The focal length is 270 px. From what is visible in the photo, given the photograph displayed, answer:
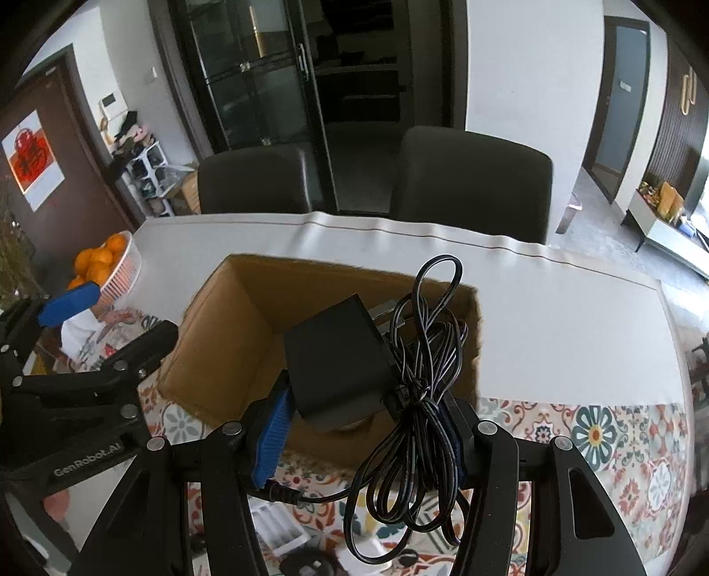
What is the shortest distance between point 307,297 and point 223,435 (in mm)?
193

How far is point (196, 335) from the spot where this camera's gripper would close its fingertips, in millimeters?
175

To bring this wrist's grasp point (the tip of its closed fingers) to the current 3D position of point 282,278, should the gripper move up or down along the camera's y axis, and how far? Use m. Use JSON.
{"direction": "up", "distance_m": 0.061}

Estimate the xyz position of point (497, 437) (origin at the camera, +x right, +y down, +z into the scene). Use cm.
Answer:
(4.2, 4.0, 6.7)

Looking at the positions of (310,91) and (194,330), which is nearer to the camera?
(194,330)

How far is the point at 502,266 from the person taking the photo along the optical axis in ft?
1.31

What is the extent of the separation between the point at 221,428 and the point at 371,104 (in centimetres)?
329.7

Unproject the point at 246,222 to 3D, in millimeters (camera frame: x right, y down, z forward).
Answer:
(-246, -183, 546)

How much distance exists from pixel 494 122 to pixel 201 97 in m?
1.62

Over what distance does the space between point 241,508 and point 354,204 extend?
1.84 meters

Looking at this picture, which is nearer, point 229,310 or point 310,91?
point 229,310

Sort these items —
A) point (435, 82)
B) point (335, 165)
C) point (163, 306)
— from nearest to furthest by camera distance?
point (163, 306) < point (435, 82) < point (335, 165)

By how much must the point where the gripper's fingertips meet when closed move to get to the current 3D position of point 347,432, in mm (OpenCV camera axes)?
(-13, 104, 151)

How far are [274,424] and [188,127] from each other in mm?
1874

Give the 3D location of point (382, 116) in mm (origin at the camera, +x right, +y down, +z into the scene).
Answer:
(269, -2130, 2550)

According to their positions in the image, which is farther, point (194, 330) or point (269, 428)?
point (194, 330)

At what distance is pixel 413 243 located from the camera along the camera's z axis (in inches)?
17.64

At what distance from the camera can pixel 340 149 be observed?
231.1 cm

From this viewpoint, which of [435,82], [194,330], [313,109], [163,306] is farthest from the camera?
[313,109]

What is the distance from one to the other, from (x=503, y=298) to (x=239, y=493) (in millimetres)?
404

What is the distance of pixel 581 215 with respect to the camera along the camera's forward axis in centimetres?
158.5

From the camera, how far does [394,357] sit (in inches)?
3.93

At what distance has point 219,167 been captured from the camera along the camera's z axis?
1.880 feet

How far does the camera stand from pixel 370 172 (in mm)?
1983

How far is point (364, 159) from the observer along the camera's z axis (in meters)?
2.14

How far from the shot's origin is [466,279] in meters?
0.39

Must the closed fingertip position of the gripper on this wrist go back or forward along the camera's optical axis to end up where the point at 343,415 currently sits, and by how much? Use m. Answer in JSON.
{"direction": "back", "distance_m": 0.028}
